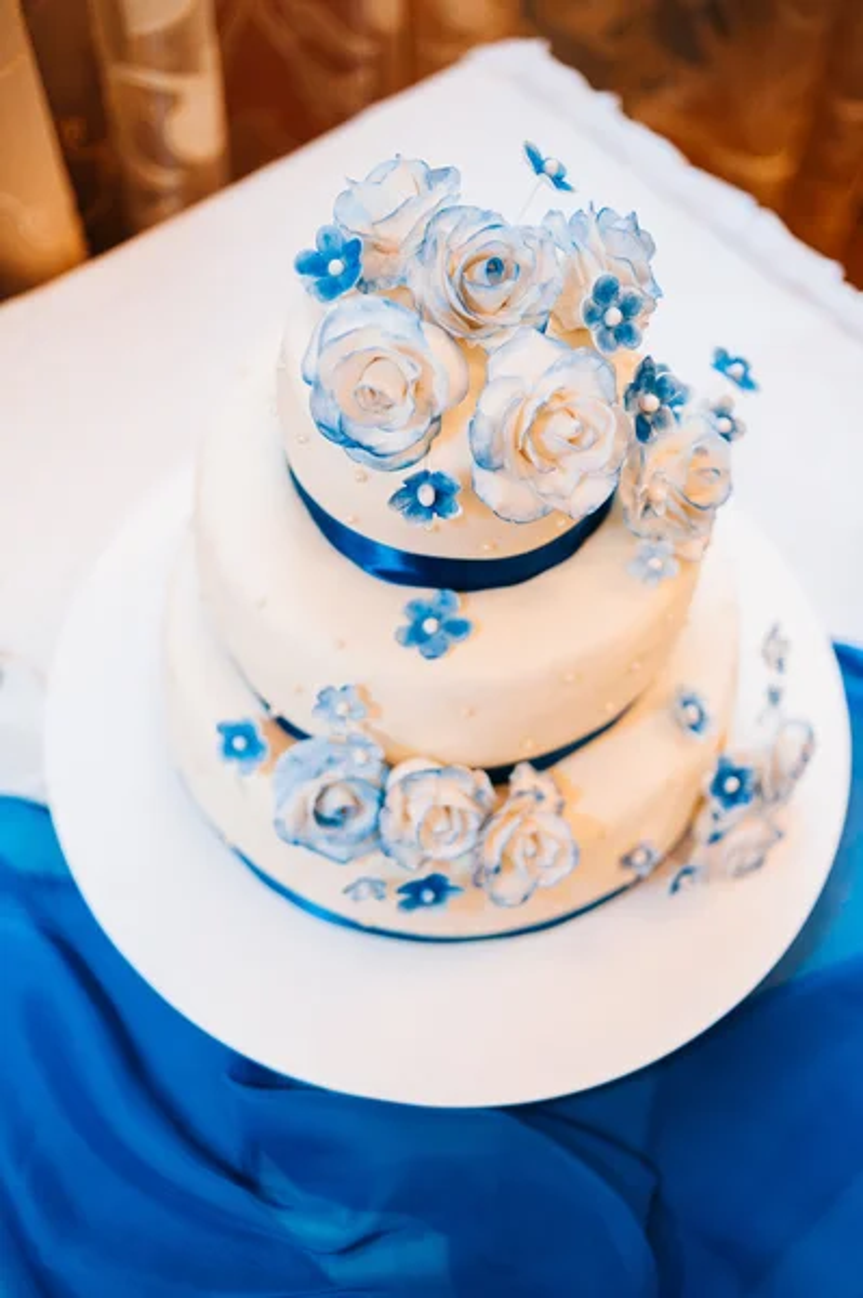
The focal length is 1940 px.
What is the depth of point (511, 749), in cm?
86.9
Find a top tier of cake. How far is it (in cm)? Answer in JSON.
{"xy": [485, 383], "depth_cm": 75.6}
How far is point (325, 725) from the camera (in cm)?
85.0
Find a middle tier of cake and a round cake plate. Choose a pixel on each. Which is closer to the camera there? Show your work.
Middle tier of cake: pixel (360, 617), depth ≈ 84.4 cm
Round cake plate: pixel (377, 981), depth ≈ 96.4 cm
Comparison: 84.4 < 96.4
Answer: middle tier of cake
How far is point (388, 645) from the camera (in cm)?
83.9
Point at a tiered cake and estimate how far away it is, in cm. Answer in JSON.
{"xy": [466, 580], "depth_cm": 83.9}
